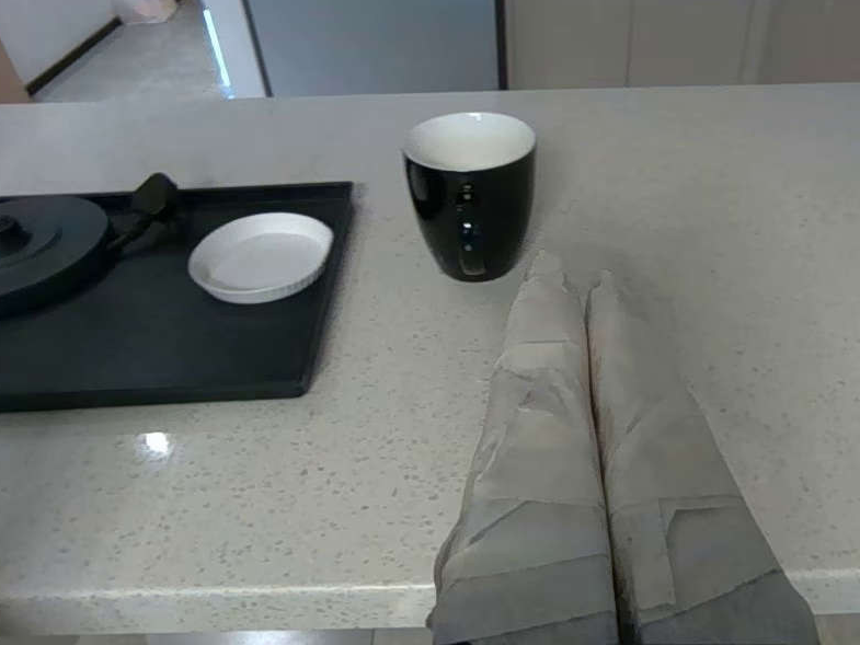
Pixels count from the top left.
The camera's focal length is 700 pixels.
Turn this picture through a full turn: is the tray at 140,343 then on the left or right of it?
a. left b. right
a
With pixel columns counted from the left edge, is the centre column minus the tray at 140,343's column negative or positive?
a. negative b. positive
b
